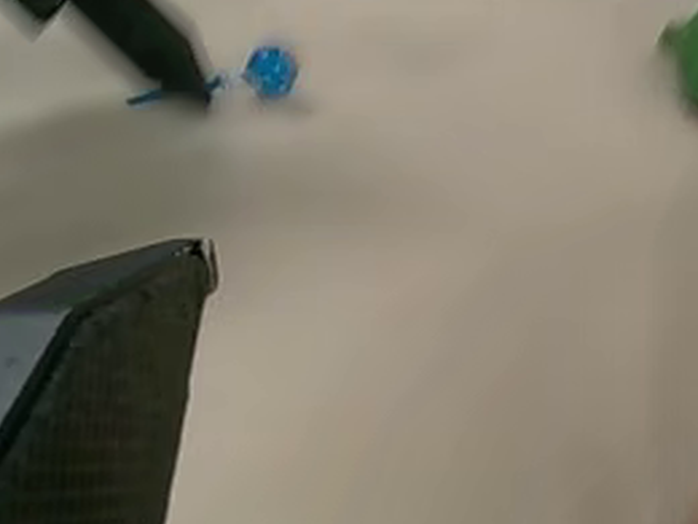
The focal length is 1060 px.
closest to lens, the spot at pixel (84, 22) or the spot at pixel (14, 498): The spot at pixel (14, 498)
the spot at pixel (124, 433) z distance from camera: 83 mm
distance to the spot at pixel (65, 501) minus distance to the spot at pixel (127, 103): -394 mm
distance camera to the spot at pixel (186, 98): 468 mm
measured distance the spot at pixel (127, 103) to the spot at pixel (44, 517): 412 mm
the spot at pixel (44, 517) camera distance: 71 mm
